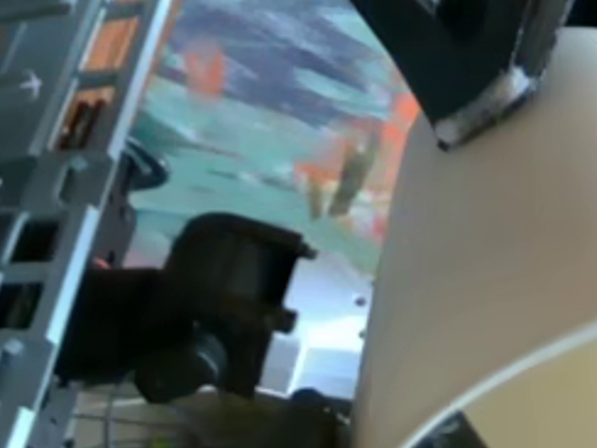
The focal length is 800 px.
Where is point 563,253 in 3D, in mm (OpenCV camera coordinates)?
(26, 3, 78)

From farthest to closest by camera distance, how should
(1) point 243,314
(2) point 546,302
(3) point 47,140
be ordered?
(3) point 47,140
(1) point 243,314
(2) point 546,302

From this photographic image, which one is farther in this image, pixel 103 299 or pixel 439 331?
pixel 103 299

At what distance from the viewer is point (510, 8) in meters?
0.113

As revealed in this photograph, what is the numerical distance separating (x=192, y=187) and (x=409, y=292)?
1.247 metres

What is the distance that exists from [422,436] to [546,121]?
0.048 m

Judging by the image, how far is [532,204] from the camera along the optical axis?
8.8 centimetres

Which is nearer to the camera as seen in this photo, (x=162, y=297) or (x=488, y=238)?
(x=488, y=238)

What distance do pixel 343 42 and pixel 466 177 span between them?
89.9cm

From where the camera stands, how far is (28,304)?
1.278 ft

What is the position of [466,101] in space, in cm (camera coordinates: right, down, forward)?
(2.4, -1.8, 11.2)

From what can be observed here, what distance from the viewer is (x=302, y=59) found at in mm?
1018

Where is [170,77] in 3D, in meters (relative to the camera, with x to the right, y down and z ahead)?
(-0.175, -0.204, 1.107)

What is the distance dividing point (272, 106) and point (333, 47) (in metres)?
0.154

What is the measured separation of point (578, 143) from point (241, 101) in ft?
3.421

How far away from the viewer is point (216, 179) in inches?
50.87

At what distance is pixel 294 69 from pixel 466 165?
0.948 metres

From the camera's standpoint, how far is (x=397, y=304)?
0.094m

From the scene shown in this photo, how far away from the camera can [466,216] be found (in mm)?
95

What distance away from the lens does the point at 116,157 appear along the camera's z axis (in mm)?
415

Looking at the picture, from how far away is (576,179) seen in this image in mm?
87

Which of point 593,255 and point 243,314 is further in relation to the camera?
point 243,314

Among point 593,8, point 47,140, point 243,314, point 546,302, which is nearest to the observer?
point 546,302
